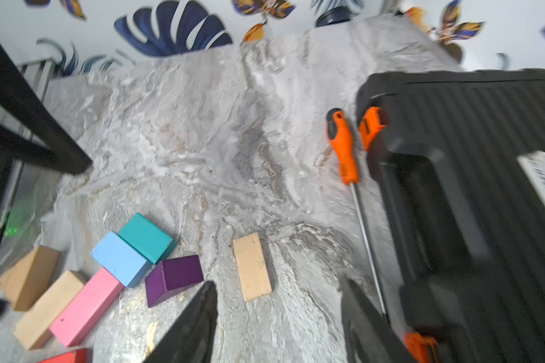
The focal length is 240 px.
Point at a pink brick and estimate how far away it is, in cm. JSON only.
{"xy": [72, 325], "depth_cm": 22.8}
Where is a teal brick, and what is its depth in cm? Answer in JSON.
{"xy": [140, 233], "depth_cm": 27.2}
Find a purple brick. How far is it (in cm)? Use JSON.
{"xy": [176, 274], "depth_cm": 24.6}
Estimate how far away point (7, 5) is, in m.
0.377
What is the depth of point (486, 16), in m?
0.419
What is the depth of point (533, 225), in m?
0.213
